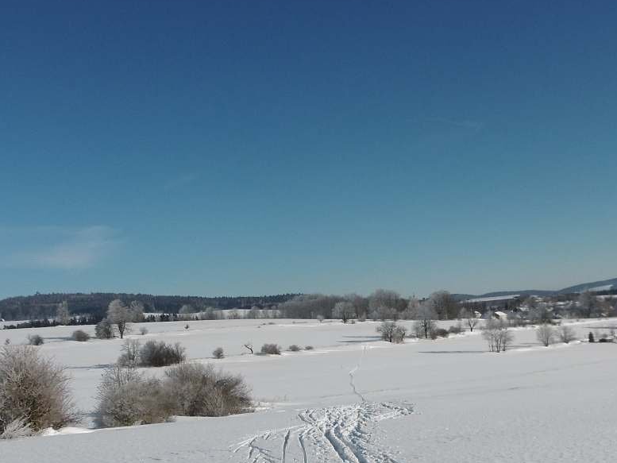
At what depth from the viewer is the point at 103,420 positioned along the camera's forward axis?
23.8 metres

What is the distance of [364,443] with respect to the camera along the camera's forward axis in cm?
1469

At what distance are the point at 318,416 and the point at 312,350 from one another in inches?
2103

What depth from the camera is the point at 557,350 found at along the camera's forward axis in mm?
66760

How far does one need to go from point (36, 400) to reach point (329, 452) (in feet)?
43.7

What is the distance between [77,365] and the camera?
59422 millimetres

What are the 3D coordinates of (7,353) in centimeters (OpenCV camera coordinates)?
(-1169, 485, 2067)

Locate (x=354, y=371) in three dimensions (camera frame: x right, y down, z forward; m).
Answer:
(4.27, 13.21, 49.51)

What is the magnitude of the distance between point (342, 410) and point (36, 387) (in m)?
12.7

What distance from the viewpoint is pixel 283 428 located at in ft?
60.3

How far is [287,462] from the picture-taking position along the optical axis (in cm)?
1225

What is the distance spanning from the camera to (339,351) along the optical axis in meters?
73.0

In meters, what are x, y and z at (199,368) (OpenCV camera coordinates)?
(-5.89, 7.57, 28.82)

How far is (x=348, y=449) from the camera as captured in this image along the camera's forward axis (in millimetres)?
13779

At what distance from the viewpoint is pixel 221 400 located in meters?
26.3
